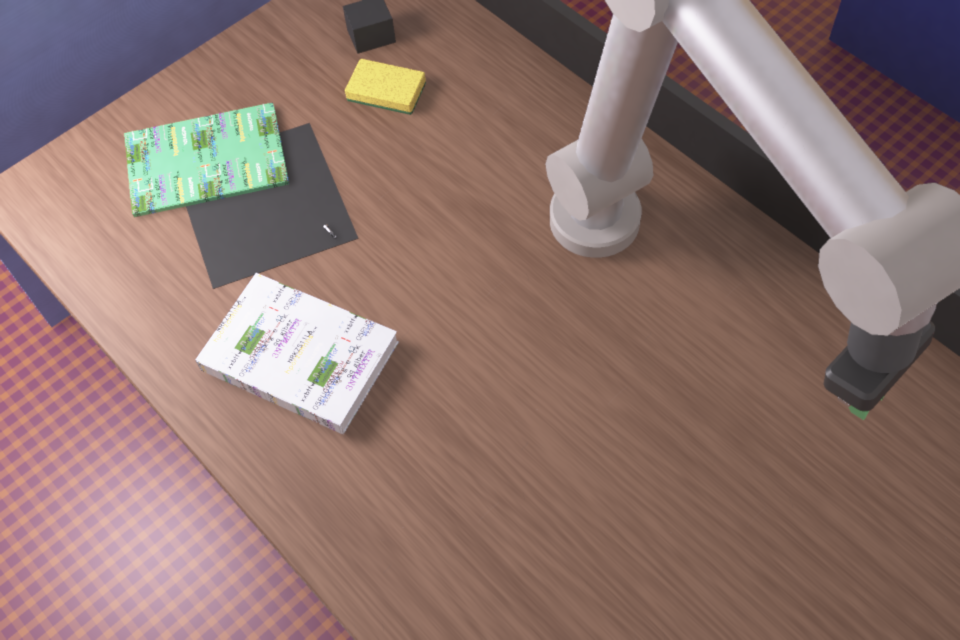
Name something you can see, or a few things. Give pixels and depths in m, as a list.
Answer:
- book [298,352]: 1.538 m
- box [369,24]: 1.822 m

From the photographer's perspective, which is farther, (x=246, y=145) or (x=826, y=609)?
(x=246, y=145)

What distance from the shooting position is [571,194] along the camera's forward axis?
1.544 m

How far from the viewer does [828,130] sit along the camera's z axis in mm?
1043

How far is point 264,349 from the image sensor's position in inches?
60.75

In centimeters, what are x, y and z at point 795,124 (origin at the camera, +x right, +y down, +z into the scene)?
(30.3, -18.8, 105.0)

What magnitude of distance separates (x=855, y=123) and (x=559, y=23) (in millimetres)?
1060

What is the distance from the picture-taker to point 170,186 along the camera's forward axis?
1.722 m

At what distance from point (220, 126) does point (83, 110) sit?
392mm

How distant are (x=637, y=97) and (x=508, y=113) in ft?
1.617

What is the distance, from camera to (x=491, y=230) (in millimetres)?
1669

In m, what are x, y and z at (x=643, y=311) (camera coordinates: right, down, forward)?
(0.237, -0.012, 1.586)

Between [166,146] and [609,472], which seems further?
[166,146]

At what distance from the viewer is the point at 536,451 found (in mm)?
1480

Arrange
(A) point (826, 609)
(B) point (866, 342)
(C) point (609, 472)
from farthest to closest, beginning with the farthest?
(C) point (609, 472) > (A) point (826, 609) > (B) point (866, 342)

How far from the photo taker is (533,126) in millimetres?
1770

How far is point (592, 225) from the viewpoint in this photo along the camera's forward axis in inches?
63.45

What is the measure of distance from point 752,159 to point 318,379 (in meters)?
0.705
